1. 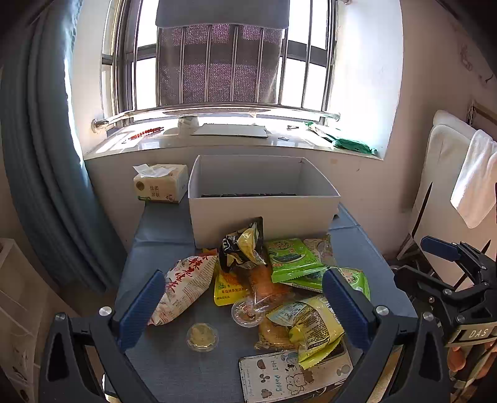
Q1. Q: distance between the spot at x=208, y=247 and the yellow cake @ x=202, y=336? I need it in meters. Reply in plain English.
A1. Somewhere around 0.185 m.

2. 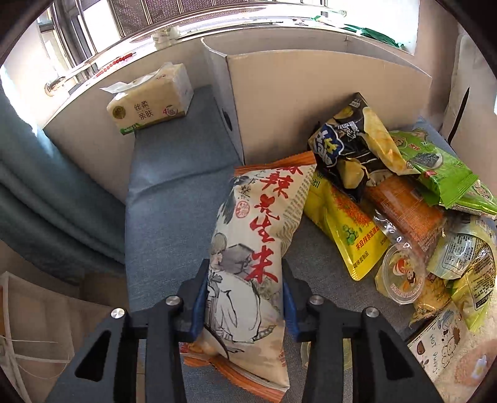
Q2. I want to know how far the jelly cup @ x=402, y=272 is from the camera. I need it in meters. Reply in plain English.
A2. About 0.099 m.

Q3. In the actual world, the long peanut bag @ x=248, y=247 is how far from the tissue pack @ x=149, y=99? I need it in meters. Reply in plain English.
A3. ~0.280 m

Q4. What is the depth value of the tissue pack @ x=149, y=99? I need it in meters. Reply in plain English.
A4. Maybe 0.229 m.

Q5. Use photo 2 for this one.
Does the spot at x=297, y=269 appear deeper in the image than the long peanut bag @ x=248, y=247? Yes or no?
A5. yes

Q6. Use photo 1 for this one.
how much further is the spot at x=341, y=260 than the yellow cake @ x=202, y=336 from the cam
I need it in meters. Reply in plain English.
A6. Approximately 0.136 m.

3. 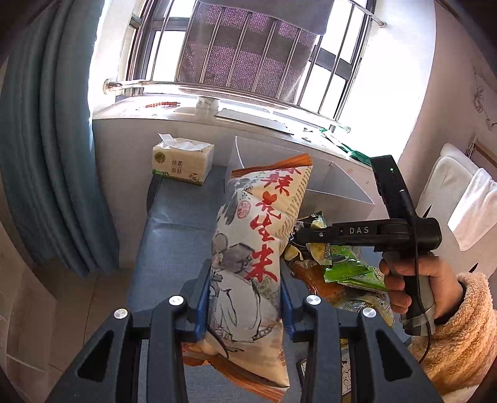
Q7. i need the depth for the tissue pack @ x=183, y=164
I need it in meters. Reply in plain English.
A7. Close to 0.404 m.

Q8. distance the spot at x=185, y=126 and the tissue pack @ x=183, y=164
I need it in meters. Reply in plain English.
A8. Looks like 0.139 m.

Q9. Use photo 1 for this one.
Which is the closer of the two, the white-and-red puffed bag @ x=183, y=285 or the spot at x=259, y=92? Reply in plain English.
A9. The white-and-red puffed bag @ x=183, y=285, by the look of it.

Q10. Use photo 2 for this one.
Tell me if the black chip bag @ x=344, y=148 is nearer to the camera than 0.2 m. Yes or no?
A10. yes

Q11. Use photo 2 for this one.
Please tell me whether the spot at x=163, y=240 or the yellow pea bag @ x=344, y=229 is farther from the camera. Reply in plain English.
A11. The spot at x=163, y=240 is further away.

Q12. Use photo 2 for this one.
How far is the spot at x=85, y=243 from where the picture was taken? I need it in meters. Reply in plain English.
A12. 0.419 m from the camera.

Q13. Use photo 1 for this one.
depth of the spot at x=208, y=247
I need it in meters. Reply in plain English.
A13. It's 0.378 m away.

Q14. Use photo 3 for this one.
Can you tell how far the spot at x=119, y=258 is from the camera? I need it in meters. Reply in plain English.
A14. Looks like 0.735 m.

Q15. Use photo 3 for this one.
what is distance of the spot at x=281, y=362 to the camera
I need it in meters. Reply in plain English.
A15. Roughly 0.076 m.

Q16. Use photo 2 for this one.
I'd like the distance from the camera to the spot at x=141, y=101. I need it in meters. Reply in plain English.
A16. 0.229 m from the camera.

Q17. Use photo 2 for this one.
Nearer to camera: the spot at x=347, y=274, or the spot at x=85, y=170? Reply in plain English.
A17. That's the spot at x=347, y=274.

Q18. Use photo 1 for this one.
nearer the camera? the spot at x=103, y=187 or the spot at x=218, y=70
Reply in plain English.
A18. The spot at x=103, y=187 is closer to the camera.

